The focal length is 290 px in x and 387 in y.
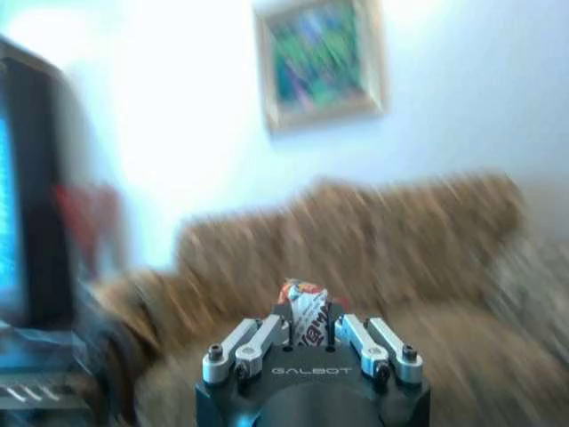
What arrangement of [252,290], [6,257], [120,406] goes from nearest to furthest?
[120,406] → [252,290] → [6,257]

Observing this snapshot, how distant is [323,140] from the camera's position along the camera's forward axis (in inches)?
79.70

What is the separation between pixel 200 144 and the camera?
2215mm

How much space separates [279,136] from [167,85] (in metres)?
0.965

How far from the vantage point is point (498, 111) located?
178.9 centimetres

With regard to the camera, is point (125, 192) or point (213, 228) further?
point (125, 192)

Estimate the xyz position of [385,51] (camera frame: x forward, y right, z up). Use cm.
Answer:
(193.1, 65.6, 83.1)

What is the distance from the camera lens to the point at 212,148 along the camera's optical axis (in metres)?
2.194

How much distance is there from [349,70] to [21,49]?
2.488 meters

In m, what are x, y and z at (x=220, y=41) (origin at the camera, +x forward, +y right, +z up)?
(2.168, -0.507, 0.988)

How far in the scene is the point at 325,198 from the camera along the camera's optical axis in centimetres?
178.2

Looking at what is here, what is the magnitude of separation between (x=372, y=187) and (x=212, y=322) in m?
1.202

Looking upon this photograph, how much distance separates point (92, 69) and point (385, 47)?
2.341m

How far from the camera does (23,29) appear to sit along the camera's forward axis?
2552 millimetres

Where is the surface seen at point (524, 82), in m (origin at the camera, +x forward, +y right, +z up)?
(1.759, 1.449, 0.615)

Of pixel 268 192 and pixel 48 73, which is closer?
pixel 268 192

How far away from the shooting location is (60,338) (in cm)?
170.1

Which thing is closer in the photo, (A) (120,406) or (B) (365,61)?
(A) (120,406)

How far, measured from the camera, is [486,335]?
3.743 feet

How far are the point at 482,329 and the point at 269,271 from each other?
1085 millimetres

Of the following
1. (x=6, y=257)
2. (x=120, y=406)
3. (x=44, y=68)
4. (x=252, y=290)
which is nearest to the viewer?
(x=120, y=406)

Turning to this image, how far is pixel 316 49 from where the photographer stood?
2005mm

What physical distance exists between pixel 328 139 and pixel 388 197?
21.98 inches
